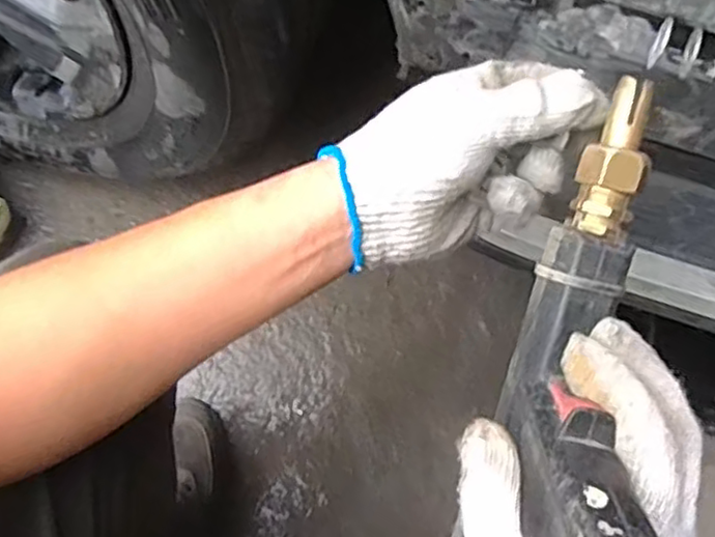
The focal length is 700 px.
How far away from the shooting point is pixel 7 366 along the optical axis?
279 mm

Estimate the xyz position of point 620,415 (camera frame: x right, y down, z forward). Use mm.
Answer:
(94, 53, 253)

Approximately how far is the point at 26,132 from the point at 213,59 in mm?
350

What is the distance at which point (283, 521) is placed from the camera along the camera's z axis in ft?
2.40

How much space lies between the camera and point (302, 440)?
753mm

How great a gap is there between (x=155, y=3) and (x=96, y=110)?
0.24 meters

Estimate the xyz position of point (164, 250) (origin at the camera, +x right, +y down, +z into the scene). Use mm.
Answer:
(-86, -8, 306)

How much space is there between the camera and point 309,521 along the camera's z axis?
73.6 cm

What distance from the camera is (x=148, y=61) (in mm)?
508

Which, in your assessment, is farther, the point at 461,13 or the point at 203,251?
the point at 461,13

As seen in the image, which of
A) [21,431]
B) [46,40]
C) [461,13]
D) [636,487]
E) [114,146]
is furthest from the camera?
[114,146]

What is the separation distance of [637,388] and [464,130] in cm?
13.5

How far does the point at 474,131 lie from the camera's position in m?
0.32

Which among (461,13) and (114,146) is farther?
(114,146)

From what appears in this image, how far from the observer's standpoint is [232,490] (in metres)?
0.74

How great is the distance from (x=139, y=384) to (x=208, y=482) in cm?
42.5

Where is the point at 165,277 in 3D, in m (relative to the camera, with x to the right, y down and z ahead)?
(-0.085, 0.004, 0.301)

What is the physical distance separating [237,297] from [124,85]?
1.148 feet

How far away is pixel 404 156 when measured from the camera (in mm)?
319

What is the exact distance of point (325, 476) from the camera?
75.1 cm

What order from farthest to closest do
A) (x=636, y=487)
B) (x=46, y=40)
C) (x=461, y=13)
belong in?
1. (x=46, y=40)
2. (x=461, y=13)
3. (x=636, y=487)

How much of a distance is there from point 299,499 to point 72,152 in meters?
0.44

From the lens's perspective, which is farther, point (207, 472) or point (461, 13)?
point (207, 472)
